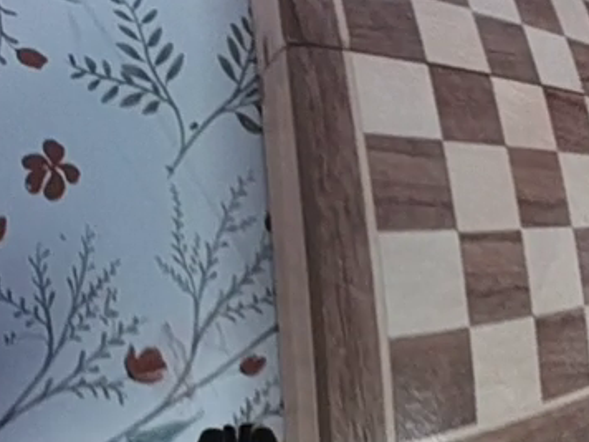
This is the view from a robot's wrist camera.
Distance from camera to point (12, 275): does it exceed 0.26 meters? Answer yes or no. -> no
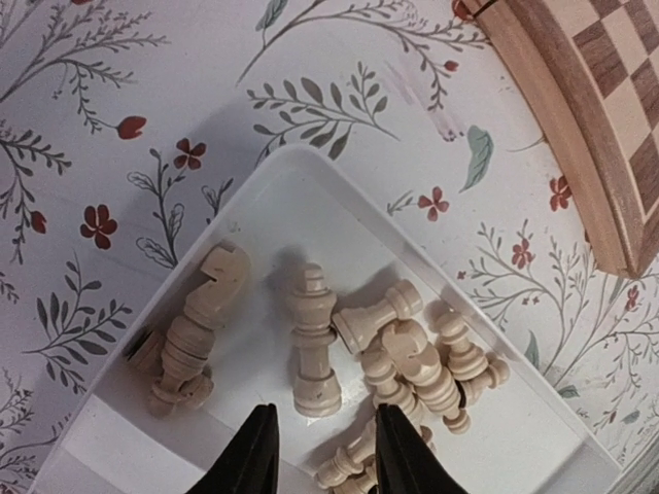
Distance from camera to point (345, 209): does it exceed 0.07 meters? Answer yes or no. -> yes
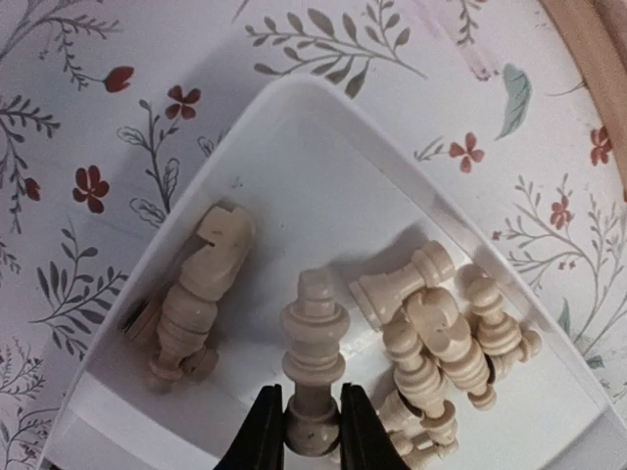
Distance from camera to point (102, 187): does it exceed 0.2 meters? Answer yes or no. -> no
